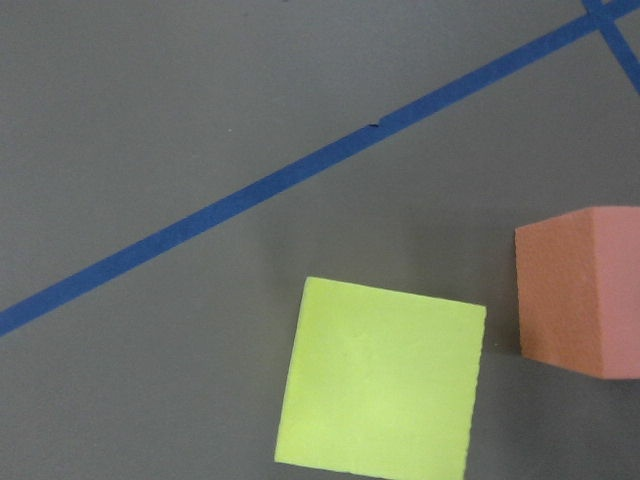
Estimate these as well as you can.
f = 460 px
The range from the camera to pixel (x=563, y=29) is 24 centimetres.
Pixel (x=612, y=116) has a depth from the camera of 23 centimetres.
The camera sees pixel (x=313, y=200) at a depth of 22 centimetres.
